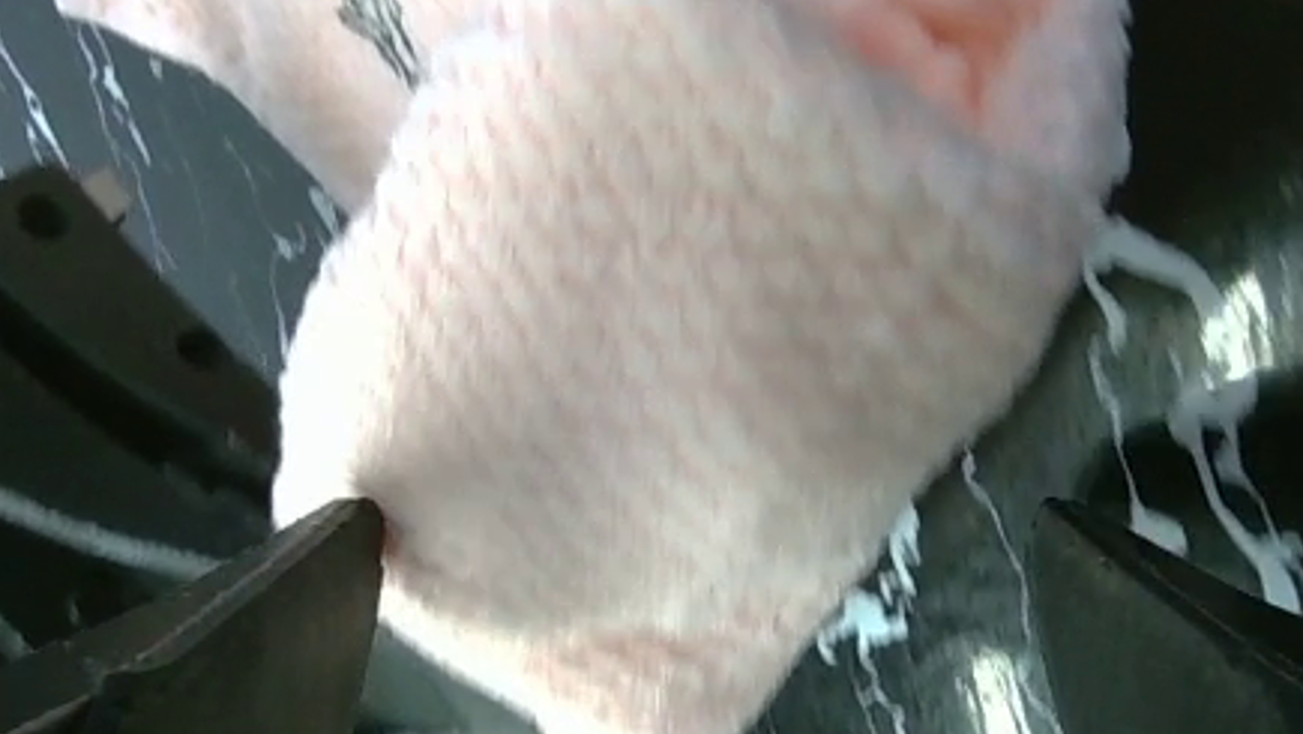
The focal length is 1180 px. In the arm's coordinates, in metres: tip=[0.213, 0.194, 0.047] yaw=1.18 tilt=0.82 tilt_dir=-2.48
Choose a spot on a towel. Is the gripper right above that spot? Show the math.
Towel: pixel (708, 112)
Spot straight below the gripper: (702, 531)
Error right in the picture: about 0.004 m
Error up in the picture: about 0.056 m
Picture right, in the arm's axes = (cos(yaw), sin(yaw)) = (cos(1.18), sin(1.18)) = (0.381, 0.925)
Picture up, in the arm's axes = (-sin(yaw), cos(yaw)) = (-0.925, 0.381)
Move = error right * picture right + error up * picture up = 0.004 * (0.381, 0.925) + 0.056 * (-0.925, 0.381) = (-0.050, 0.025) m
New position = tip + move = (0.213, 0.194) + (-0.050, 0.025) = (0.163, 0.219) m
Length of the move = sqrt((-0.050)^2 + 0.025^2) = 0.056 m
Lined up (within 0.02 m)? 0.056 >= 0.02, so no
